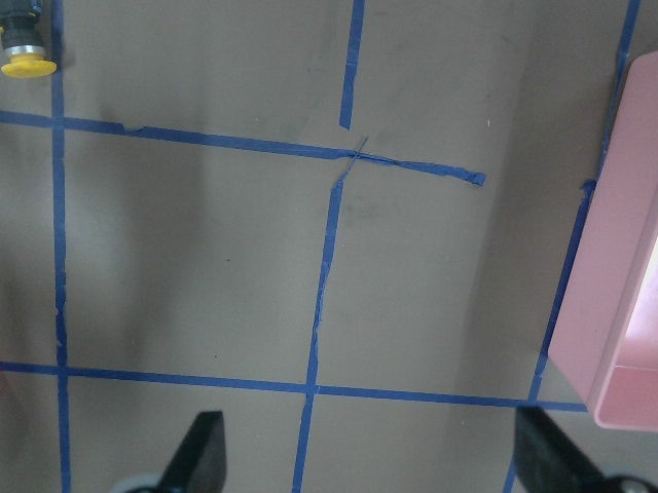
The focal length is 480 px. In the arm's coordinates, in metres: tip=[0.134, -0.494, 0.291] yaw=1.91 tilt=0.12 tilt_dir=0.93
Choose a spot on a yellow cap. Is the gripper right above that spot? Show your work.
Yellow cap: pixel (26, 66)
Spot straight below the gripper: (324, 246)
Gap right in the image ≈ -0.225 m
Gap up in the image ≈ 0.157 m
Image right, in the arm's axes = (cos(yaw), sin(yaw)) = (cos(1.91), sin(1.91)) = (-0.333, 0.943)
Image up, in the arm's axes = (-sin(yaw), cos(yaw)) = (-0.943, -0.333)
Move = gap right × image right + gap up × image up = -0.225 × (-0.333, 0.943) + 0.157 × (-0.943, -0.333) = (-0.073, -0.264) m
Goal = tip + move = (0.134, -0.494) + (-0.073, -0.264) = (0.061, -0.758) m
Length of the move = √((-0.073)² + (-0.264)²) = 0.274 m
Lined up (within 0.02 m)? 0.274 ≥ 0.02, so no
